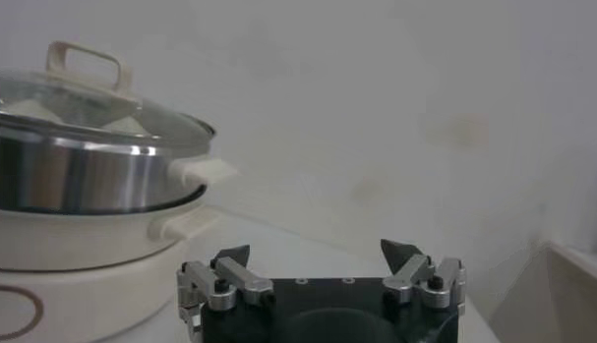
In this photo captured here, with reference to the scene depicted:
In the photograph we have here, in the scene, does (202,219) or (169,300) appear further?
(169,300)

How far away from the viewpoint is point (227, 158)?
0.73 m

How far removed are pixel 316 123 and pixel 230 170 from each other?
1.151ft

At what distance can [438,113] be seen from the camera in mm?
656

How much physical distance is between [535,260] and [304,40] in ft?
2.25

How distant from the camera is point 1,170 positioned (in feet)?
0.78

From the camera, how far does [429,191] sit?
2.251 feet

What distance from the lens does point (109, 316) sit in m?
0.32

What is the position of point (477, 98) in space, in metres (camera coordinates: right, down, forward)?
(0.359, -0.146, 0.642)

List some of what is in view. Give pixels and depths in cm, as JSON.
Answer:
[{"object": "covered steamer", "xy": [75, 173], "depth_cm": 26.0}]

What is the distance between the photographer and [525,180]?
2.161 ft

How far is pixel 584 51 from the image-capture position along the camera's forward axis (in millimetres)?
603

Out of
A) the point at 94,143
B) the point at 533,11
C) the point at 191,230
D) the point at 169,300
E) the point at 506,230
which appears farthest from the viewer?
the point at 506,230

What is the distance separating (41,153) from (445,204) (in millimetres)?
679

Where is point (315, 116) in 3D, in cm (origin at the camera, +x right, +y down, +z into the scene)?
(3.6, -11.7, 69.2)

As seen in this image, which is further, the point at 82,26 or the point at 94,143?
the point at 82,26

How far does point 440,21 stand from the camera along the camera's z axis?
0.63m

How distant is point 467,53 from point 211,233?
608 millimetres
